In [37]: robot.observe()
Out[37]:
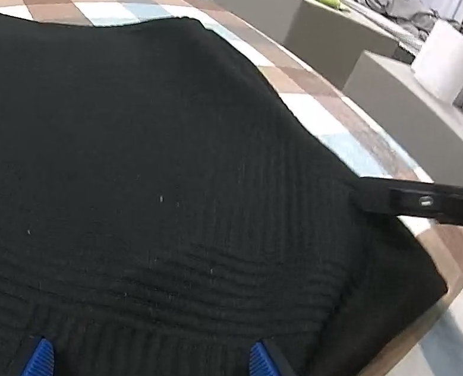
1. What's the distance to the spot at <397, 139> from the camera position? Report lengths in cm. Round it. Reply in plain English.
Looks like 54 cm.
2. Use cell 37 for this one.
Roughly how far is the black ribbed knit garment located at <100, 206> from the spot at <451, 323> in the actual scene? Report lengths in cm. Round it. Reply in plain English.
The distance is about 28 cm.
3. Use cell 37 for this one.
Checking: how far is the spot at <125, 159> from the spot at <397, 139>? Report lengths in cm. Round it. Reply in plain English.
Approximately 48 cm.
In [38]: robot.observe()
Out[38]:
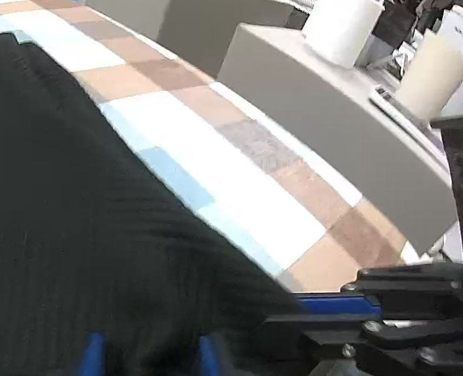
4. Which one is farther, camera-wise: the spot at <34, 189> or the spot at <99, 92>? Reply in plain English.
The spot at <99, 92> is the farther one.
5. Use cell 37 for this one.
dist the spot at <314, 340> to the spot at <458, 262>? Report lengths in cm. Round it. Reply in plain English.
My estimate is 25 cm.
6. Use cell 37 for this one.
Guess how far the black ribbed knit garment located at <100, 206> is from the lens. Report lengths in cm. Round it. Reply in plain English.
17 cm from the camera.
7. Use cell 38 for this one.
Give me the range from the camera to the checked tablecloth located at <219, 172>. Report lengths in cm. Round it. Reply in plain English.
It's 30 cm away.
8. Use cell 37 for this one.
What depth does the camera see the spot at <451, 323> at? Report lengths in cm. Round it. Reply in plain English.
The spot at <451, 323> sits about 25 cm away.
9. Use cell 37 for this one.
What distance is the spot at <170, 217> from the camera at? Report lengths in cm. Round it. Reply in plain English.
About 18 cm.
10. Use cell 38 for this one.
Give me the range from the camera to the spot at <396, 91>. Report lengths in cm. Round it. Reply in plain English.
About 55 cm.
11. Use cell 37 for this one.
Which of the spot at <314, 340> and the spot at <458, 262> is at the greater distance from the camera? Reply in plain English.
It would be the spot at <458, 262>.
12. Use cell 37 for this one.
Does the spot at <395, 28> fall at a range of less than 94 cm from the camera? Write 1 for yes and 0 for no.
0
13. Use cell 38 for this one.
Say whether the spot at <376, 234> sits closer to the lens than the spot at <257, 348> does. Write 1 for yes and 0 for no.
0
